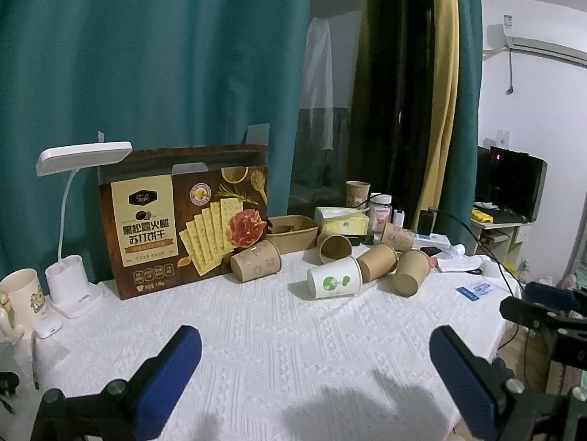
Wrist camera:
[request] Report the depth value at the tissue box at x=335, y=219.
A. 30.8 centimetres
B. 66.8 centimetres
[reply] B
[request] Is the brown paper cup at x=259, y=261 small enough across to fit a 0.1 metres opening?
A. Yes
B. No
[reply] A
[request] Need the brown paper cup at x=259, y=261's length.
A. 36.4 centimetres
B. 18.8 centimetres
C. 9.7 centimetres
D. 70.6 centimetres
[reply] C
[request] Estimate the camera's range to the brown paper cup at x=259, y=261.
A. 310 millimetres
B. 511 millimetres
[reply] B
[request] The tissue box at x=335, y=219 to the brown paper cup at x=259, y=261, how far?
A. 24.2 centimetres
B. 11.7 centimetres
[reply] A
